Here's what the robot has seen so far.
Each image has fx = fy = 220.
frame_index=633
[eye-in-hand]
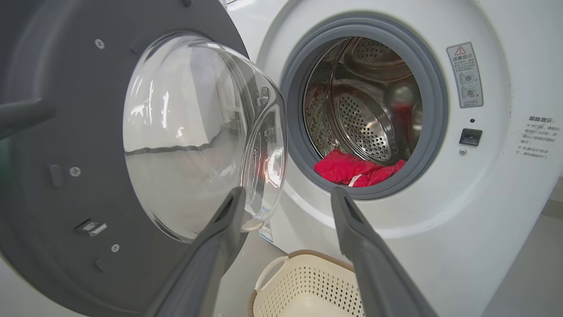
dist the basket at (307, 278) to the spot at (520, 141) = 48.9 centimetres
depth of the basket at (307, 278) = 53.8 centimetres
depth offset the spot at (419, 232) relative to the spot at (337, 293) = -15.6 centimetres
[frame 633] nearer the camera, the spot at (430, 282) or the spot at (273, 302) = the spot at (430, 282)
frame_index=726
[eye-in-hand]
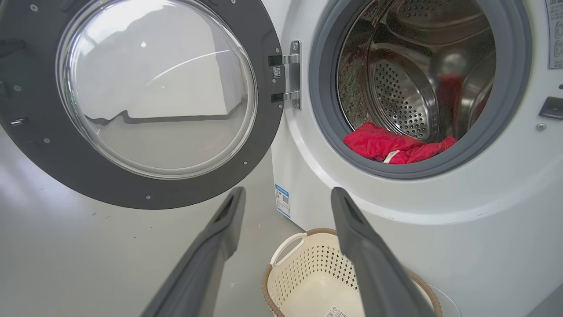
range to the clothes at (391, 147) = 40.7 centimetres
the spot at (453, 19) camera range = 46.9 centimetres
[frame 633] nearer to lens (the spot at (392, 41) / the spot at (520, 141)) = the spot at (520, 141)
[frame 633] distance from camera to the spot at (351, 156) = 51.5 centimetres
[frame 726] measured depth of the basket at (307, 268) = 51.1 centimetres
